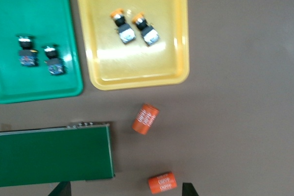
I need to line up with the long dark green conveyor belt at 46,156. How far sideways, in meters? Approximately 0.237 m to the left.
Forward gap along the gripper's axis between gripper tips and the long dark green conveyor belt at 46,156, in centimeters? 33.5 cm in the pointing direction.
